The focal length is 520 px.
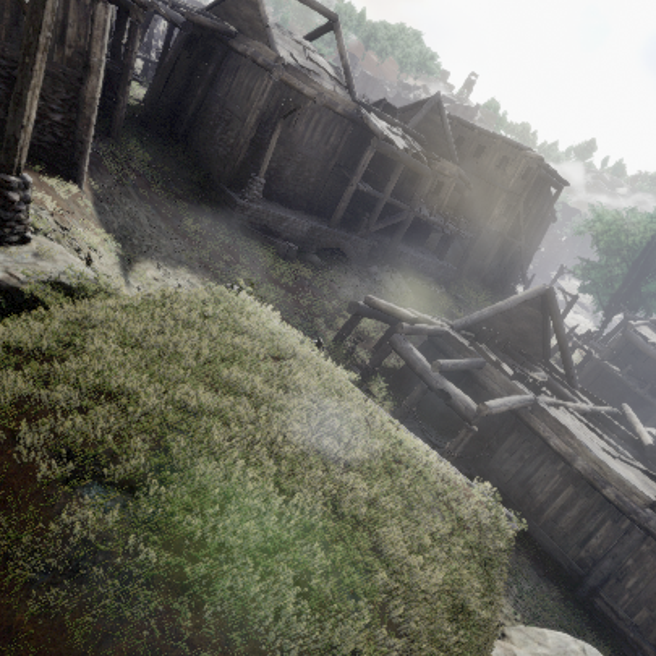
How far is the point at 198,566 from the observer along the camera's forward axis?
6055 mm

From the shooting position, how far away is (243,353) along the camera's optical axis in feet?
30.7

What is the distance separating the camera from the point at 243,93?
81.5 feet

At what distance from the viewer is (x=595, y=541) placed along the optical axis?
14.0m

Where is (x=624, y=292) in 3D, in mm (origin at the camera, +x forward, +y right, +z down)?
(40886, 24643, -2949)

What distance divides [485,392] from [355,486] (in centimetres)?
1105

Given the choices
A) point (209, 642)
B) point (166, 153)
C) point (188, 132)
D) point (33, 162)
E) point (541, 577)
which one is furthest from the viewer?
point (188, 132)

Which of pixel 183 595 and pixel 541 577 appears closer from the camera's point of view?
pixel 183 595

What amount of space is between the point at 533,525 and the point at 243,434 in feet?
38.5

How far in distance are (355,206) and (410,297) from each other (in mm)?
6103

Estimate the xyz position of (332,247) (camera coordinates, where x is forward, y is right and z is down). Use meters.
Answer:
(27.15, 0.39, -4.15)

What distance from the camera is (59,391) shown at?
7223mm

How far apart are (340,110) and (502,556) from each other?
74.7 feet

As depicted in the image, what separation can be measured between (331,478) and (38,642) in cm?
397

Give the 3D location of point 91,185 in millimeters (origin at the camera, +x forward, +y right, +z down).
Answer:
(17800, -7500, -4550)

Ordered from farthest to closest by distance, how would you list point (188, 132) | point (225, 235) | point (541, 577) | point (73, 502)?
point (188, 132), point (225, 235), point (541, 577), point (73, 502)

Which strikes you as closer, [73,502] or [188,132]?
[73,502]

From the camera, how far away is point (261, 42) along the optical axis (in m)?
24.6

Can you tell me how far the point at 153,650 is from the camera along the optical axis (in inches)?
211

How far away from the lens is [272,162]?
85.1 feet

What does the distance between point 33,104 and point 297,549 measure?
9191 mm

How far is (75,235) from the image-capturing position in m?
14.2

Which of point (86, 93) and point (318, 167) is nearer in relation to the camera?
point (86, 93)
